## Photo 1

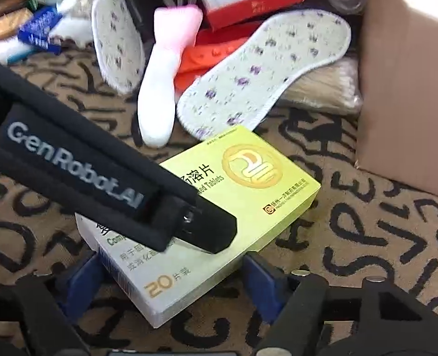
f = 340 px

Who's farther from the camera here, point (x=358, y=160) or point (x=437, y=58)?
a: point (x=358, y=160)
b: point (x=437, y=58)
a
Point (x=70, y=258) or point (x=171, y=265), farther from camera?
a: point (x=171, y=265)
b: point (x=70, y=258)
b
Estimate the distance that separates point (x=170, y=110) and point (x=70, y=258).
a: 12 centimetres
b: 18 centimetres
a
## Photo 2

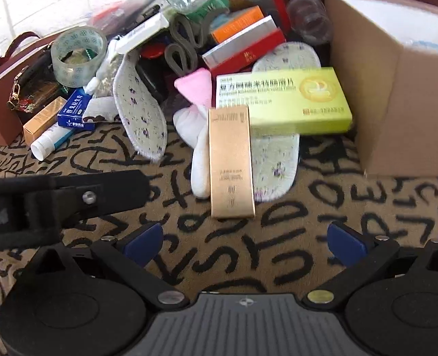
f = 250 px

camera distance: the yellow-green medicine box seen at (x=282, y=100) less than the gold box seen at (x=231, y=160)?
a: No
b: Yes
a
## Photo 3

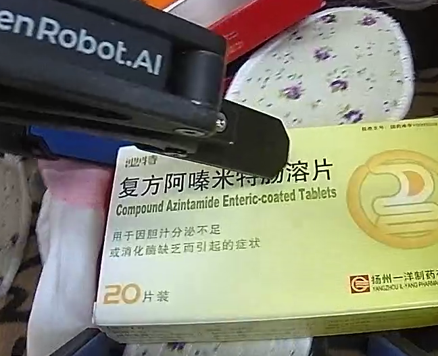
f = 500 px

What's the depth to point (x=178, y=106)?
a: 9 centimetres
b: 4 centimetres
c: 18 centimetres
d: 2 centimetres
a
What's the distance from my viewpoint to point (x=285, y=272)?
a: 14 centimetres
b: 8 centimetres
a
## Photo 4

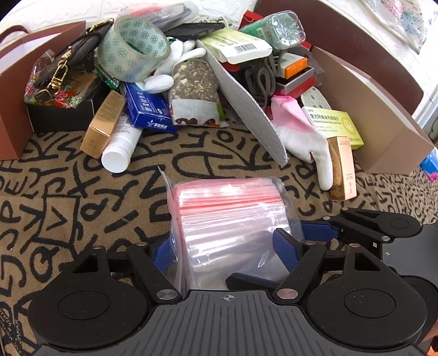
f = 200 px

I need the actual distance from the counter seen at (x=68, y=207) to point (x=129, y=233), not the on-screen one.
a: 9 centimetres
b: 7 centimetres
b
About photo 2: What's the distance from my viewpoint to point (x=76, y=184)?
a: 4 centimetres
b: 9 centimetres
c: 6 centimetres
b
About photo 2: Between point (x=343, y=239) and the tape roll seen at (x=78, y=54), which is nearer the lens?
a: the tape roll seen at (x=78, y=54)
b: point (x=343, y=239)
b
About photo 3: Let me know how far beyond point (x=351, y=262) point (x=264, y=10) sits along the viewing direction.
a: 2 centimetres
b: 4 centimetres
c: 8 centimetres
c
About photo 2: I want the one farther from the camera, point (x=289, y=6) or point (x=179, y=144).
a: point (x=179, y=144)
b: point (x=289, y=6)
b
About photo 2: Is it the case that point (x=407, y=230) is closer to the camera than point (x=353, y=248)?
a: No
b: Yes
a
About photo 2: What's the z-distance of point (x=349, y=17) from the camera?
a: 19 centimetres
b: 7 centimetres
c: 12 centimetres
a
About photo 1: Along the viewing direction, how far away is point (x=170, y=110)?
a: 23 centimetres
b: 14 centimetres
a
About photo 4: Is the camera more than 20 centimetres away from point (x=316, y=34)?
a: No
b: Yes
b
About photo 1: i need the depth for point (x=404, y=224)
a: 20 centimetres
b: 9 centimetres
a
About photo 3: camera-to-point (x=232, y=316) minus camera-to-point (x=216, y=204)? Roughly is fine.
-2 centimetres.
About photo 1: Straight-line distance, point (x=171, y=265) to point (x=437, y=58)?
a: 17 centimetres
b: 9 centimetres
a
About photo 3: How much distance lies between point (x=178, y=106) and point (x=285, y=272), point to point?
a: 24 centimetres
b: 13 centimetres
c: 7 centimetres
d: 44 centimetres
c
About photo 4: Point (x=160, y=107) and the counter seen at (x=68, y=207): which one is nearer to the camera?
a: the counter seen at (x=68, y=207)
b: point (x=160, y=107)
a
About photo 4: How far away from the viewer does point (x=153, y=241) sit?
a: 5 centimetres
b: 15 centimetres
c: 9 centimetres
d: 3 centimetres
b
